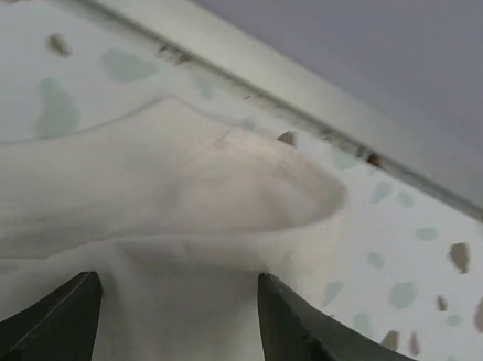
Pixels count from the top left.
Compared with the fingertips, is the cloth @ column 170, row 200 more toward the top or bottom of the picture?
top
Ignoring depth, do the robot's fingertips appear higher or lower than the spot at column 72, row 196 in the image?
lower
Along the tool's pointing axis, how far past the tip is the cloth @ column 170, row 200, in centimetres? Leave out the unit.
3.3
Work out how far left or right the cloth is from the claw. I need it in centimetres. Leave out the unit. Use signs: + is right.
-0.3
